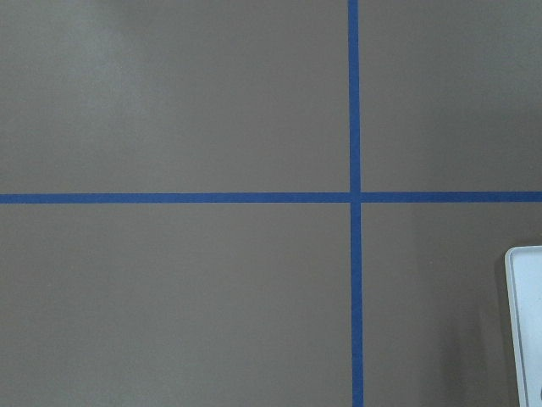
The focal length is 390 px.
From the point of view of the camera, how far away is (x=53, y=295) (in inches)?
15.55

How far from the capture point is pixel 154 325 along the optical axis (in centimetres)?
38.3

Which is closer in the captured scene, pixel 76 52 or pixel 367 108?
pixel 367 108

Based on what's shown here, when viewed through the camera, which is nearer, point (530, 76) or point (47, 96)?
point (530, 76)

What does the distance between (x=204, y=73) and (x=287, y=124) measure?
10.1 cm

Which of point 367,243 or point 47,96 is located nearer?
point 367,243

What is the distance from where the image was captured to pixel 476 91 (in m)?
0.376

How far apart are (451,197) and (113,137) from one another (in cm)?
33.9

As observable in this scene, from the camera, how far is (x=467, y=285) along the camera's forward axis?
360mm

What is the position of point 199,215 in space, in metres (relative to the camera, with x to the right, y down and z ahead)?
(-0.071, 0.010, 0.390)

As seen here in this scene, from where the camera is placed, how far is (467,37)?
0.382 m

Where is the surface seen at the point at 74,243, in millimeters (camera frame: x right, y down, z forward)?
(-199, 38, 398)

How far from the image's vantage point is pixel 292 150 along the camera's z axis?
38.7cm

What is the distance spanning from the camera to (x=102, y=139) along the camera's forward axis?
1.333 ft

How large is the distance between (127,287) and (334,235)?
0.209 m

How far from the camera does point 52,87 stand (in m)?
0.417

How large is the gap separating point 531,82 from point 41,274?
0.516 m

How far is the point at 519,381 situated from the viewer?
0.345 meters

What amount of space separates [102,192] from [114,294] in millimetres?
103

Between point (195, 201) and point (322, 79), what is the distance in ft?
0.574

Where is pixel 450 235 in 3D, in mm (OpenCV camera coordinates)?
(167, 27, 366)
